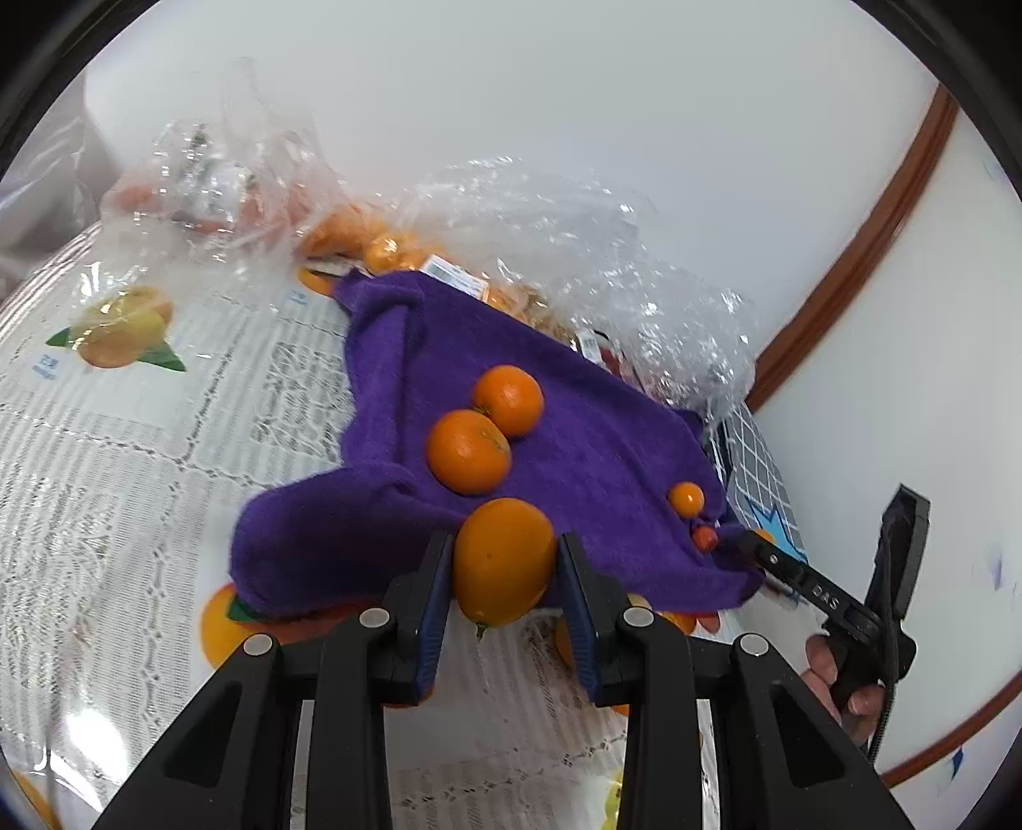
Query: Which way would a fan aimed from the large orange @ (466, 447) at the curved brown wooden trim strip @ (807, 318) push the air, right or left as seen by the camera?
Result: right
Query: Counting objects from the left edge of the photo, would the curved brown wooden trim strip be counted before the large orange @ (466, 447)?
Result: no
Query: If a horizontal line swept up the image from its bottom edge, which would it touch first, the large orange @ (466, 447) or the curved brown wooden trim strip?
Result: the large orange
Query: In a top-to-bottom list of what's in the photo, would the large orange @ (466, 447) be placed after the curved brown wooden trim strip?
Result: yes
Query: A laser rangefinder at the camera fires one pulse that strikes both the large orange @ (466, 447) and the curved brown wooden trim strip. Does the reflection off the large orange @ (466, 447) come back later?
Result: no
